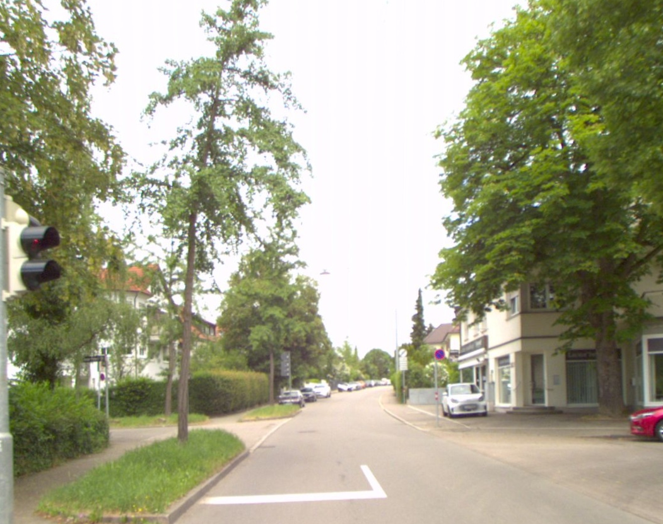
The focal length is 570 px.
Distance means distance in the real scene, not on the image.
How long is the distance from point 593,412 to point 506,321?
566cm

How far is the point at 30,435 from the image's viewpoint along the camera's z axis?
37.7ft

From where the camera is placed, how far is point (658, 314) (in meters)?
20.0

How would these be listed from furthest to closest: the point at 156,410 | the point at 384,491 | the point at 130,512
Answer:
the point at 156,410 > the point at 384,491 > the point at 130,512

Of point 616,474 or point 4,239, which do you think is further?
point 616,474

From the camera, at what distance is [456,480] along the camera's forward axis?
10.2m

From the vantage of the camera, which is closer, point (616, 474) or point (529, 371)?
point (616, 474)

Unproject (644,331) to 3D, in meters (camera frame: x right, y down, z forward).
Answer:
(10.00, 2.37, 19.02)

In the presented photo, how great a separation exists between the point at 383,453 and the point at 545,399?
15192 mm

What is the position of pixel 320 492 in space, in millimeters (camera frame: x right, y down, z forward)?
(-190, 3954, 9318)

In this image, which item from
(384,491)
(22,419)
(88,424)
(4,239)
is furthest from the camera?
(88,424)

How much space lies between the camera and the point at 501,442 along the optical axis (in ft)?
58.2

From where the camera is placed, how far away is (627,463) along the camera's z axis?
1235 cm

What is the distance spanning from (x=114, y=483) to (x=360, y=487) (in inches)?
166

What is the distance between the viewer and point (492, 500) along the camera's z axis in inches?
332

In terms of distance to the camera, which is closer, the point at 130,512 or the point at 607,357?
the point at 130,512

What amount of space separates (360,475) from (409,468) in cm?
146

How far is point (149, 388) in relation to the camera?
32732 millimetres

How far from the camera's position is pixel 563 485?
9.75m

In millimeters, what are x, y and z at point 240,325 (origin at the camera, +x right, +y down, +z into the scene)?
(-8645, 6042, 53319)

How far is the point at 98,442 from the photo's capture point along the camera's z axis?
1575 centimetres

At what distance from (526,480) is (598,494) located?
159cm

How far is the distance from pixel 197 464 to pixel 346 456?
5.28 m
